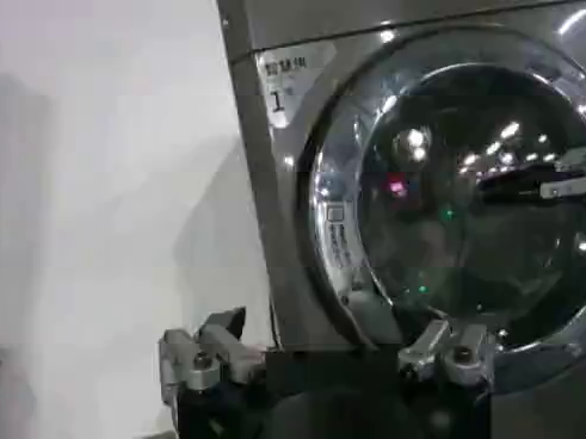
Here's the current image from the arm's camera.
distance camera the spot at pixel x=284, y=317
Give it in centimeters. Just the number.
61.5
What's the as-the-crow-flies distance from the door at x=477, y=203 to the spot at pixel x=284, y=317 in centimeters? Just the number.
36.2
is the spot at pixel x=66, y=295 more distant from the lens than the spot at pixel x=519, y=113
Yes
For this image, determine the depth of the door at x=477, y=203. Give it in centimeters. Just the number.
63.1
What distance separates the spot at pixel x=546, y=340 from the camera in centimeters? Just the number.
56.7
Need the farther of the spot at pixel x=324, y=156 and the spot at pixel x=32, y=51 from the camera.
spot at pixel x=32, y=51
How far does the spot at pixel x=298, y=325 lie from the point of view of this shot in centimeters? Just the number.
60.8
